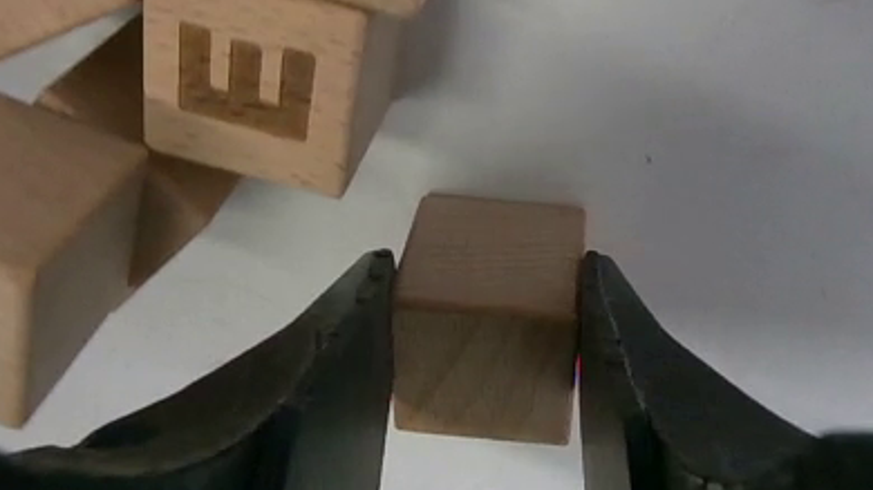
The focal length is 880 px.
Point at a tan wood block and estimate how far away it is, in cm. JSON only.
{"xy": [301, 126], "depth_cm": 12.1}
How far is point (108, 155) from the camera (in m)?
0.120
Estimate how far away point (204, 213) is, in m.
0.132
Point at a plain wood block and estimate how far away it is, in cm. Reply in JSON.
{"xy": [484, 309], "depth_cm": 13.4}
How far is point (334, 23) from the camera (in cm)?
11.0
